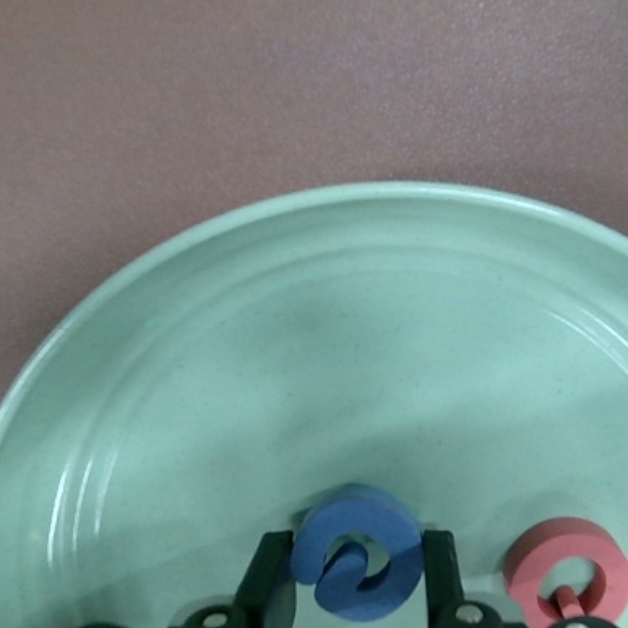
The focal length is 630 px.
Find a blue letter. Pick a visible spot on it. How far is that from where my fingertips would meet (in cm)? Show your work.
Where the fingertips would meet: at (356, 565), depth ≈ 16.4 cm
Blue letter: at (354, 552), depth ≈ 14.8 cm
Ahead = object depth − fingertip depth = 14.8 − 16.4 = -1.6 cm
Right of the fingertips ≈ 0.1 cm
Down from the fingertips ≈ -0.9 cm
Total distance = √(ahead² + right² + down²) = √((-1.6)² + 0.1² + (-0.9)²) = 1.8 cm
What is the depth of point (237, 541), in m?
0.164
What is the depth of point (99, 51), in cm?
14.0
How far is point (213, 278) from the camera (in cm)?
13.9
